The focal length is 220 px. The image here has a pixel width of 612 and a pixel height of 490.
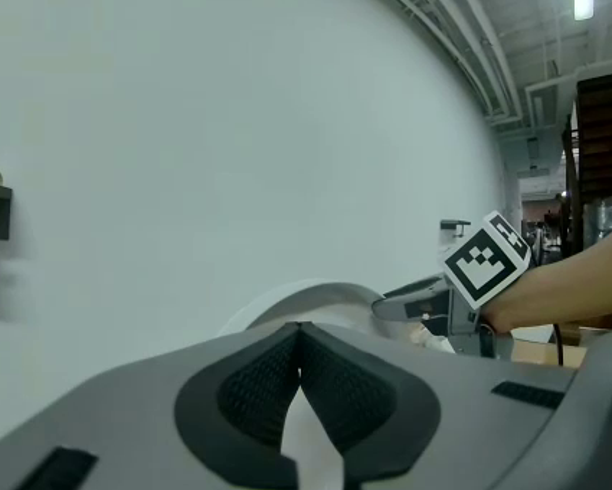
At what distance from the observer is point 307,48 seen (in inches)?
21.03

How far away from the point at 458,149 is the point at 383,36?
955 millimetres

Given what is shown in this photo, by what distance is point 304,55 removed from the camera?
0.530 metres

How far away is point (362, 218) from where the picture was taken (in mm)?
696

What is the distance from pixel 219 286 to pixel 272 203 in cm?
22.5

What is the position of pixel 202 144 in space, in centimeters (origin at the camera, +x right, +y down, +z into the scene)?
(-22.1, -21.0, 40.3)

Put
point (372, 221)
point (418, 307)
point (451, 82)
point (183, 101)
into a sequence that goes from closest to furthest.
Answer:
point (418, 307), point (183, 101), point (372, 221), point (451, 82)

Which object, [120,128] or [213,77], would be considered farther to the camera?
[213,77]

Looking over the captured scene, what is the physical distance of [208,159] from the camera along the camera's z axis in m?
0.413

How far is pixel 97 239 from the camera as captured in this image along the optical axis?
30.5cm

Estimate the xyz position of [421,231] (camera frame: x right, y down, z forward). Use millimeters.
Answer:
(531, -54, 947)

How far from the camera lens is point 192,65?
360mm

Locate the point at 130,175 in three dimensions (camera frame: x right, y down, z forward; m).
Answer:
(-0.335, -0.125, 0.329)

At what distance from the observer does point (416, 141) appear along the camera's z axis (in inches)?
36.15

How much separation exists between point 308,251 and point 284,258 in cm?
7.6

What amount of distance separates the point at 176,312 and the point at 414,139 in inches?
44.11

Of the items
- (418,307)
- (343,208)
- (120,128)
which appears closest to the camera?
(418,307)

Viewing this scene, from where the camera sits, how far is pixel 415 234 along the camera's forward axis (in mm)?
913

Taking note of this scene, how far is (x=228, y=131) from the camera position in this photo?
0.431 metres

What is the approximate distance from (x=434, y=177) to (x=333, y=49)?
2.622 ft

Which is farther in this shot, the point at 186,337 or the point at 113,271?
the point at 186,337

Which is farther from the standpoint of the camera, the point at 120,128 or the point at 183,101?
the point at 183,101

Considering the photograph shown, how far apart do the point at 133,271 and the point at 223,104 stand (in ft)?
1.346
